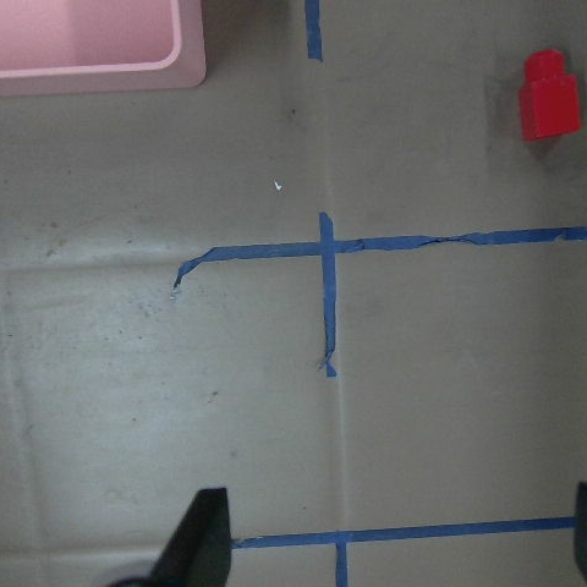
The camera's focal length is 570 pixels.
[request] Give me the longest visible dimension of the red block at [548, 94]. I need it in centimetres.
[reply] Around 5.9 cm
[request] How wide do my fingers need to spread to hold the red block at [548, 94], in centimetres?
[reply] Around 3.8 cm
